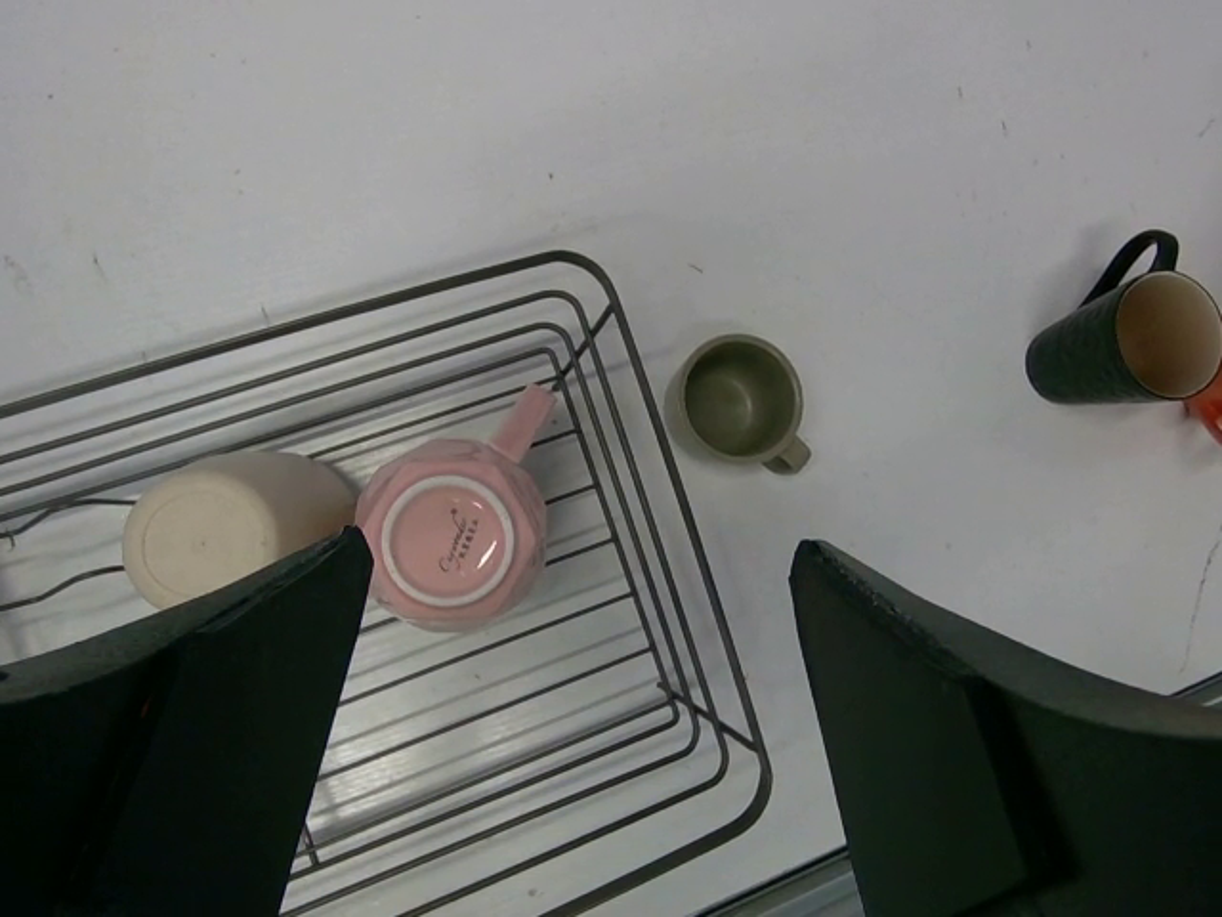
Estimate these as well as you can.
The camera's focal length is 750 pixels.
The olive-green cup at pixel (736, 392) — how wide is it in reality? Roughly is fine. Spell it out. seven centimetres
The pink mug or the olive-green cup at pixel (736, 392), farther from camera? the olive-green cup
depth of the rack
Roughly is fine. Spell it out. forty centimetres
